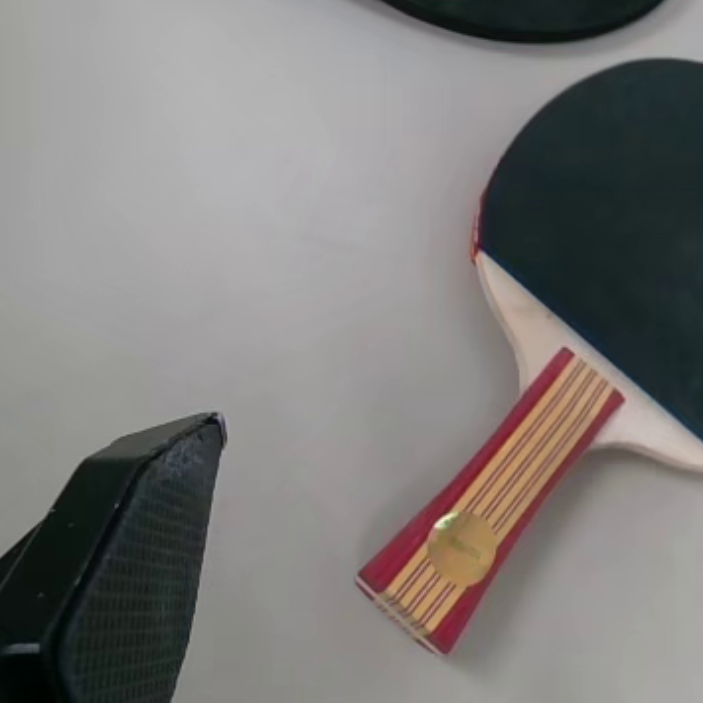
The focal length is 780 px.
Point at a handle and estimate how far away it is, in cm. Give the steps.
Pixel: (492, 498)
Edge pixels: (396, 621), (605, 384)
Span in pixels = sqrt((605 - 396)**2 + (621 - 384)**2) = 316 px
True span ~ 10.0 cm
Depth = focal length * true span / span in pixels = 780 * 10.0 / 316 = 24.7 cm
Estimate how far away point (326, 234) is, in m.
0.266
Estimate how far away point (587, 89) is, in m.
0.296
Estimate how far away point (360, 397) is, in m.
0.250
